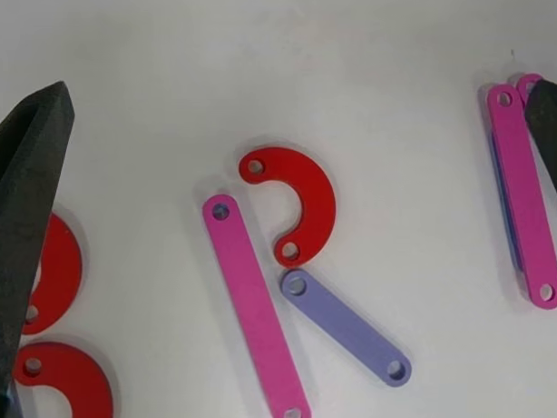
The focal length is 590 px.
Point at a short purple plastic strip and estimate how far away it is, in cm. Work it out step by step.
Pixel: (386, 362)
Opposite edges: (285, 275), (407, 379)
Size in the image = √((407 − 285)² + (379 − 275)²) = 160 px
Physical size ≈ 8.9 cm
Distance from the camera = focal length × physical size / size in the image = 590 × 8.9 / 160 = 32.8 cm
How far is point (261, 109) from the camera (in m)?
0.34
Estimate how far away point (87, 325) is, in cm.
31.2
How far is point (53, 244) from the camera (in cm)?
31.0
